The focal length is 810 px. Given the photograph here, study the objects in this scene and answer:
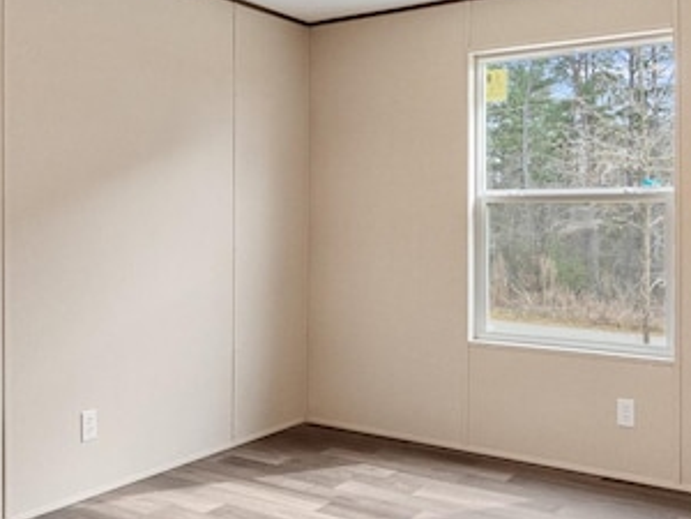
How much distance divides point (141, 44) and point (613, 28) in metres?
2.22

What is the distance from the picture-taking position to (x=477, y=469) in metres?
4.02

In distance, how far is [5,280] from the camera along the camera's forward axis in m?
3.15

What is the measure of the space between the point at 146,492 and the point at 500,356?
6.16 feet

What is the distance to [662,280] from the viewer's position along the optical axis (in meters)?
3.83

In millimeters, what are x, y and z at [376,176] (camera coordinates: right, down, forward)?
(174, -474, 4595)

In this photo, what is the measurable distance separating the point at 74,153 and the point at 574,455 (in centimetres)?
275

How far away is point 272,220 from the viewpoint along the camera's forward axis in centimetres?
463

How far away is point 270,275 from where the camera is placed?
4.63 meters

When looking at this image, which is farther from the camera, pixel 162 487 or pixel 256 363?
pixel 256 363

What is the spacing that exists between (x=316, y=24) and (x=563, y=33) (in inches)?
60.0

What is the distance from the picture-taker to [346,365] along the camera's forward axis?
15.6 feet

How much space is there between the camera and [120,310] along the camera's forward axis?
12.0ft

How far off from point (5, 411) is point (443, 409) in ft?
7.39

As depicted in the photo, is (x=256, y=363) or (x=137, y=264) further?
(x=256, y=363)

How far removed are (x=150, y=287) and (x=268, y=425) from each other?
4.10ft

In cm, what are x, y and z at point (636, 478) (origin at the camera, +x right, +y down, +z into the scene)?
(135, 102, 383)

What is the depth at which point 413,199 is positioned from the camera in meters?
4.46

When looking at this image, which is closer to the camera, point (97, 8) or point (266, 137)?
point (97, 8)

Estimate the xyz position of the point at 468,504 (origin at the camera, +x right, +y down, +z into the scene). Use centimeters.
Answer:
(53, 105, 353)

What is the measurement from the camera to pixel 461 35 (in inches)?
168
